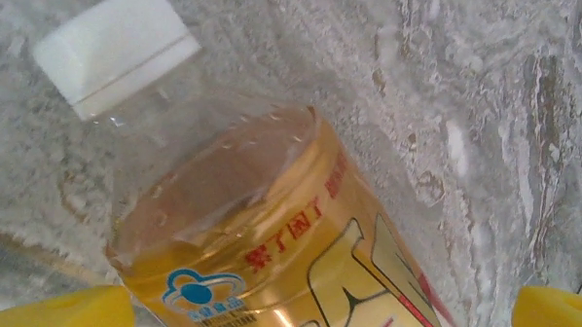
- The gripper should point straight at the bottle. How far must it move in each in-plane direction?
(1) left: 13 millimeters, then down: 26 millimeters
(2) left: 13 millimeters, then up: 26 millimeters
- 2
